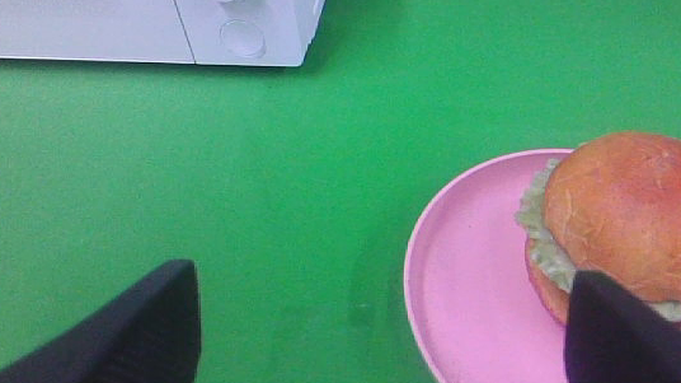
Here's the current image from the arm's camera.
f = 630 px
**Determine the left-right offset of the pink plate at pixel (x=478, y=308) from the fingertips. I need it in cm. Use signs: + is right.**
+5.9

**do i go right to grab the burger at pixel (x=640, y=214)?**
Yes

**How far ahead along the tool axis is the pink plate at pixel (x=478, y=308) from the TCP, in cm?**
22.0

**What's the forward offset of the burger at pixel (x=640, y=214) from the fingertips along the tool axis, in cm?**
16.7

